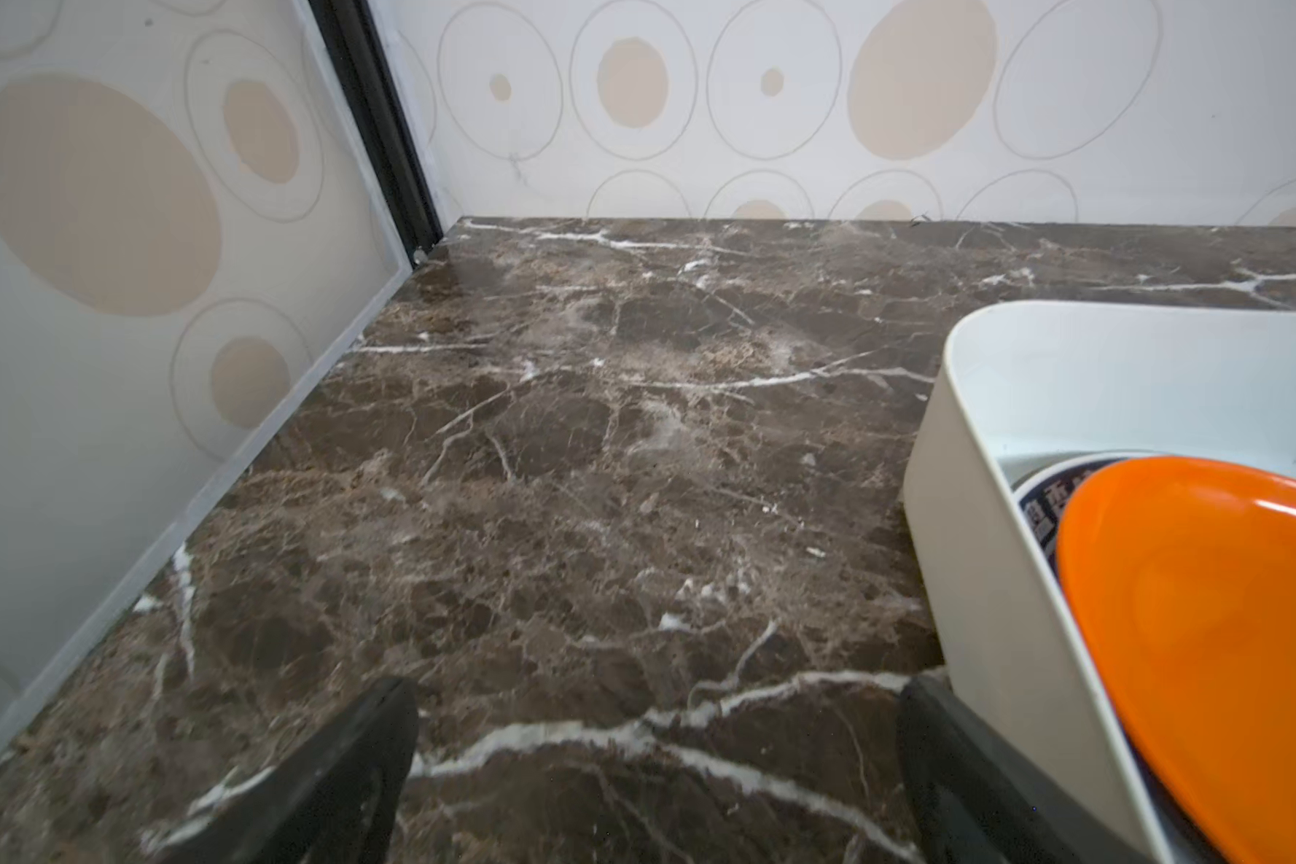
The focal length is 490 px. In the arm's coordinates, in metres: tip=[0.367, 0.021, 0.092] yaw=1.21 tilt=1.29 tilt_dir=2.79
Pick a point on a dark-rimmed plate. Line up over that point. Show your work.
Dark-rimmed plate: at (1037, 504)
Where the gripper would land: (660, 818)
Error right in the image ≈ 0.142 m
Error up in the image ≈ 0.078 m
Image right, in the arm's axes = (cos(yaw), sin(yaw)) = (cos(1.21), sin(1.21)) = (0.353, 0.936)
Image up, in the arm's axes = (-sin(yaw), cos(yaw)) = (-0.936, 0.353)
Move = error right × image right + error up × image up = 0.142 × (0.353, 0.936) + 0.078 × (-0.936, 0.353) = (-0.023, 0.160) m
New position = tip + move = (0.367, 0.021) + (-0.023, 0.160) = (0.344, 0.181) m
Distance to move = √((-0.023)² + 0.160²) = 0.162 m
Lined up before moving (within 0.02 m)? 0.162 ≥ 0.02, so no
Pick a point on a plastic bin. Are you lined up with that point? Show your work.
Plastic bin: at (968, 520)
Where the gripper would land: (660, 818)
Error right in the image ≈ 0.097 m
Error up in the image ≈ 0.056 m
Image right, in the arm's axes = (cos(yaw), sin(yaw)) = (cos(1.21), sin(1.21)) = (0.353, 0.936)
Image up, in the arm's axes = (-sin(yaw), cos(yaw)) = (-0.936, 0.353)
Move = error right × image right + error up × image up = 0.097 × (0.353, 0.936) + 0.056 × (-0.936, 0.353) = (-0.018, 0.111) m
New position = tip + move = (0.367, 0.021) + (-0.018, 0.111) = (0.349, 0.132) m
Distance to move = √((-0.018)² + 0.111²) = 0.112 m
Lined up (within 0.02 m)? 0.112 ≥ 0.02, so no
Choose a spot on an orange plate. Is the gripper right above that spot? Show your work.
Orange plate: at (1210, 633)
Where the gripper would land: (660, 818)
Error right in the image ≈ 0.164 m
Error up in the image ≈ 0.031 m
Image right, in the arm's axes = (cos(yaw), sin(yaw)) = (cos(1.21), sin(1.21)) = (0.353, 0.936)
Image up, in the arm's axes = (-sin(yaw), cos(yaw)) = (-0.936, 0.353)
Move = error right × image right + error up × image up = 0.164 × (0.353, 0.936) + 0.031 × (-0.936, 0.353) = (0.029, 0.164) m
New position = tip + move = (0.367, 0.021) + (0.029, 0.164) = (0.396, 0.185) m
Distance to move = √(0.029² + 0.164²) = 0.167 m
Lined up (within 0.02 m)? 0.167 ≥ 0.02, so no
